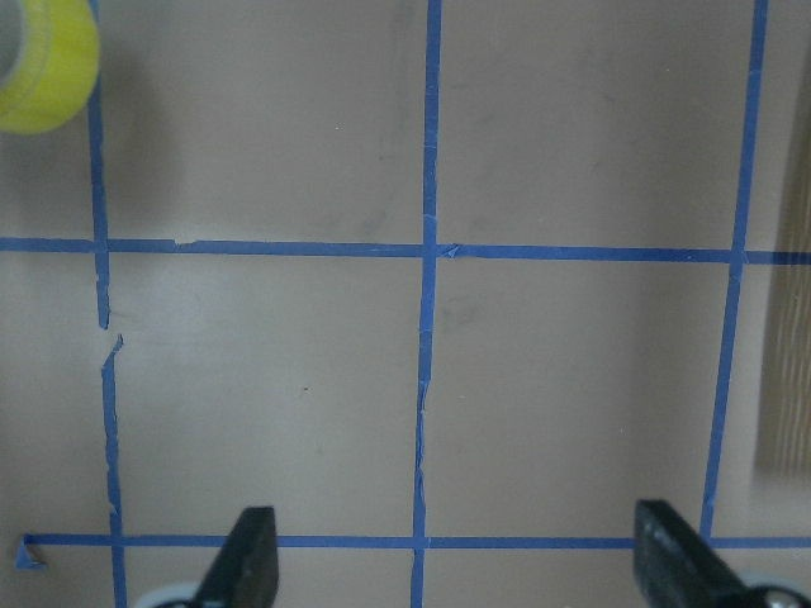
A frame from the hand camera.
Could you work out how far sideways the hand must move to line up with the tape at pixel <48, 37>?
A) 8.7 in to the right
B) 8.7 in to the left
B
how far till the fingertips are even with the tape at pixel <48, 37>
A) 7.9 in
B) 2.6 in
C) 1.5 in
D) 4.5 in
A
For alignment with the tape at pixel <48, 37>, how much vertical motion in the tool frame does the gripper need?
A) 7.5 in down
B) 7.5 in up
B
